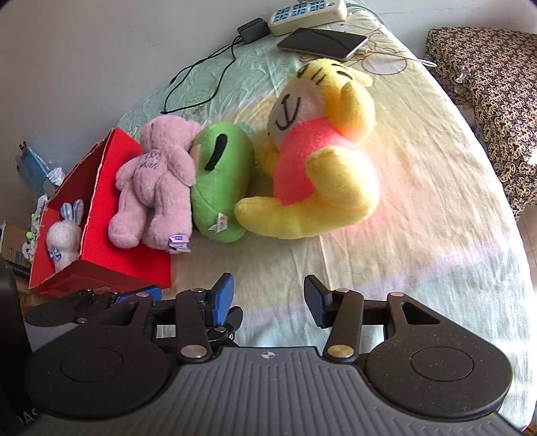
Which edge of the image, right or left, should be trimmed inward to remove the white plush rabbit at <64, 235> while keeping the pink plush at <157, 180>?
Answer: left
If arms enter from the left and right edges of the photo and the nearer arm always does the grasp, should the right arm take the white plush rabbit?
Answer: no
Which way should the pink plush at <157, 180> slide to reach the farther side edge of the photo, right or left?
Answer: right
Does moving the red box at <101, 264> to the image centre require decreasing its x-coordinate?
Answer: no
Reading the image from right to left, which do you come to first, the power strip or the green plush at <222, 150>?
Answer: the power strip
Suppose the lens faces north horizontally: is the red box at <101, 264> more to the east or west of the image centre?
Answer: west
